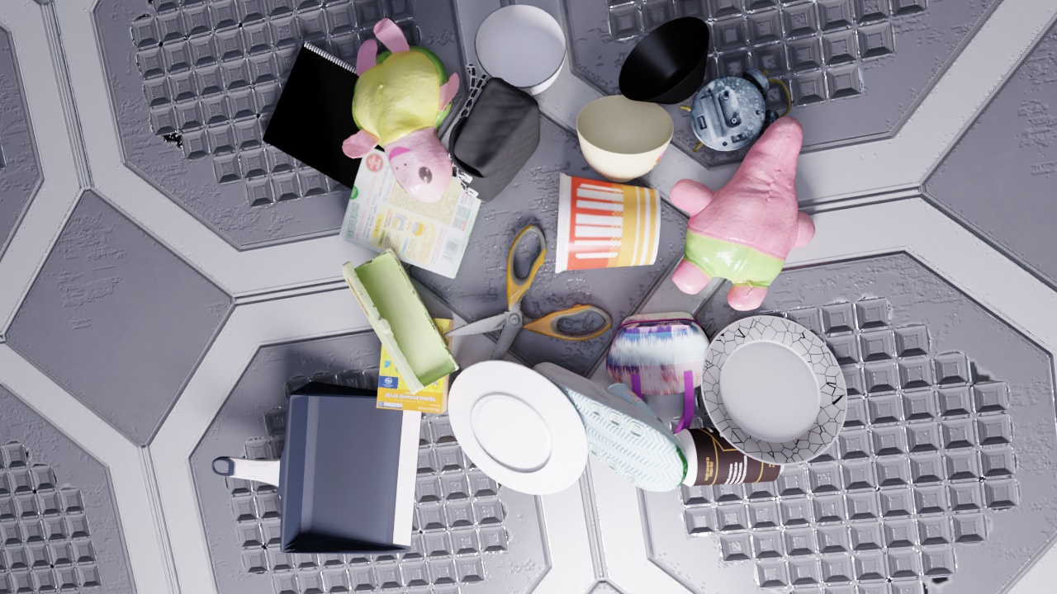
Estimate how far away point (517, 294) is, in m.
1.000
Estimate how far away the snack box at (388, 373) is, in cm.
103.2
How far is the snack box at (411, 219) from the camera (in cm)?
102.0
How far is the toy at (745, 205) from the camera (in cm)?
91.9
